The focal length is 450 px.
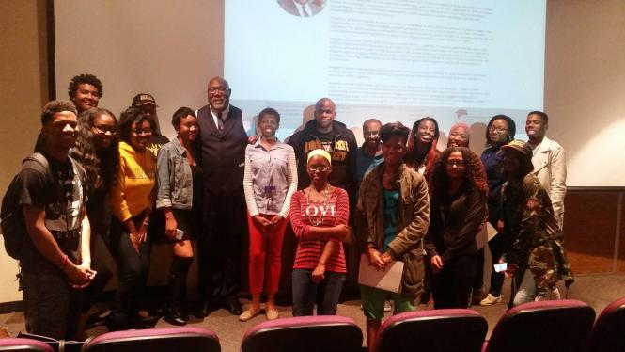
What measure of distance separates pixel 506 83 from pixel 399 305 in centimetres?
296

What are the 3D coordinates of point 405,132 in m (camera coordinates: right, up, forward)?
(0.47, 0.22, 2.24)

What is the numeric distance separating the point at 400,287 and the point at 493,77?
288 centimetres

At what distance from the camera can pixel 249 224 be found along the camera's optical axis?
3270 millimetres

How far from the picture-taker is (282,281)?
3.67 meters

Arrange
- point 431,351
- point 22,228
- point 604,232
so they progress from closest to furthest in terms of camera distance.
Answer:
1. point 431,351
2. point 22,228
3. point 604,232

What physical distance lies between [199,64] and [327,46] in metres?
1.09

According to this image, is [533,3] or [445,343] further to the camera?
[533,3]

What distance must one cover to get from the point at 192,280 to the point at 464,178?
2444 millimetres

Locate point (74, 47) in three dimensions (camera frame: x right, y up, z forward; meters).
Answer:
(-1.75, 0.94, 3.28)

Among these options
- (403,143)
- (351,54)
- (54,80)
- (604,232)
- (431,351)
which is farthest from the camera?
(604,232)

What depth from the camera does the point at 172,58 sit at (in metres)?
3.53

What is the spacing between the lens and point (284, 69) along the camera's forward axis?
3.73 metres

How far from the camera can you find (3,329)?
1679 mm

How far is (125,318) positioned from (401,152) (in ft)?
6.78

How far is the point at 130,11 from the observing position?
3.38m

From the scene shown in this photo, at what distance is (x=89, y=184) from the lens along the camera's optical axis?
2.38 meters

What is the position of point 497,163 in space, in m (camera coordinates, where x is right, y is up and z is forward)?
(1.51, 0.10, 3.64)

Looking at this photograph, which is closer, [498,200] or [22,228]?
[22,228]

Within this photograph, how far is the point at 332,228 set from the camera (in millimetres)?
2467

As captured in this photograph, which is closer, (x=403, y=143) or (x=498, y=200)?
(x=403, y=143)

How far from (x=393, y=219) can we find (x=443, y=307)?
0.54 meters

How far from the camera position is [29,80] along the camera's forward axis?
3.23 metres
